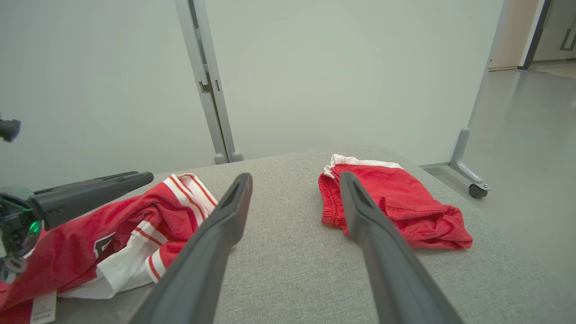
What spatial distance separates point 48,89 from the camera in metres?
0.67

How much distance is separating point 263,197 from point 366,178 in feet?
0.55

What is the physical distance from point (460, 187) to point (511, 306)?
91.5cm

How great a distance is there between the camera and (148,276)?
24.7 centimetres

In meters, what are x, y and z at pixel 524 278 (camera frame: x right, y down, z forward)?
(0.270, 0.133, 0.234)

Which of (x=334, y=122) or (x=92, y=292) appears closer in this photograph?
(x=92, y=292)

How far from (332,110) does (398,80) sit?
0.26m

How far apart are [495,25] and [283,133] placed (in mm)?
831

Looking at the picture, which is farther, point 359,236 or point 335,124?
point 335,124

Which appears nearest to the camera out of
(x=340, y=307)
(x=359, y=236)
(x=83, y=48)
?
(x=359, y=236)

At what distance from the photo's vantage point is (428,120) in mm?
875

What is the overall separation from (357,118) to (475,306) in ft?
2.32

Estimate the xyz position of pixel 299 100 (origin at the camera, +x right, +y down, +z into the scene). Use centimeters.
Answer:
(4.5, -21.9, 79.1)

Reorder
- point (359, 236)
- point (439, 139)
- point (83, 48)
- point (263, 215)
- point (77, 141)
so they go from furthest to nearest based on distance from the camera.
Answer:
point (439, 139)
point (77, 141)
point (83, 48)
point (263, 215)
point (359, 236)

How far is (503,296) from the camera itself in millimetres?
221

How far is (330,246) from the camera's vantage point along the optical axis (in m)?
0.28

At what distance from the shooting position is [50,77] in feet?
2.13

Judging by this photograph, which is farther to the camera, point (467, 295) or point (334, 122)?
point (334, 122)

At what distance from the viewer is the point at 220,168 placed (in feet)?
1.62

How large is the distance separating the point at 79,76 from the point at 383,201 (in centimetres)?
91.7

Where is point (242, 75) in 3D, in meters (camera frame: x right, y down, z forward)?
(-0.146, -0.283, 0.732)

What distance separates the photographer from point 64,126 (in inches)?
28.57

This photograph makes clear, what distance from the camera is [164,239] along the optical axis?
0.27m
